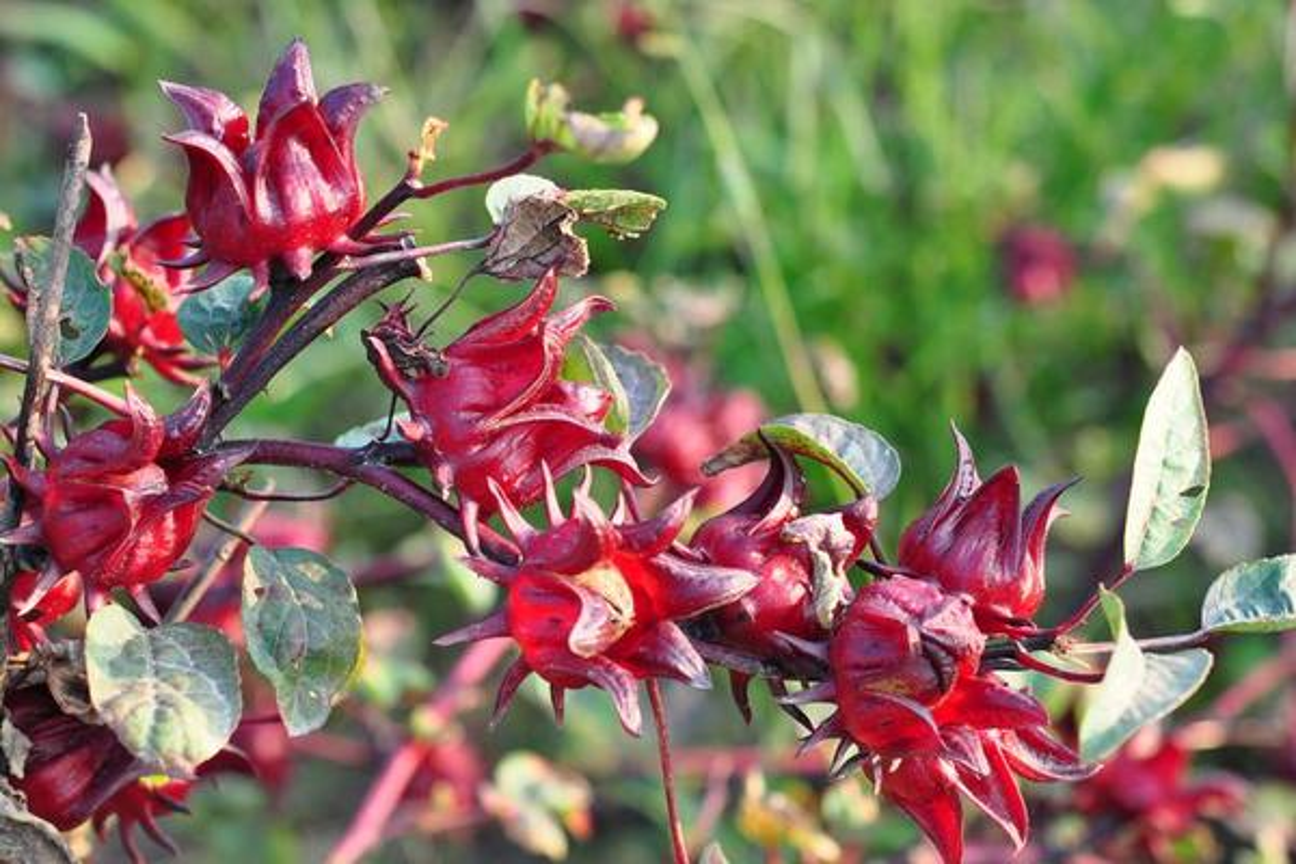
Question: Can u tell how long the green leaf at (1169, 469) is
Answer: 3.7 cm

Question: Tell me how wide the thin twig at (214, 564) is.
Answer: 0.3 cm

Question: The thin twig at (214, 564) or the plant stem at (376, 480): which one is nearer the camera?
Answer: the plant stem

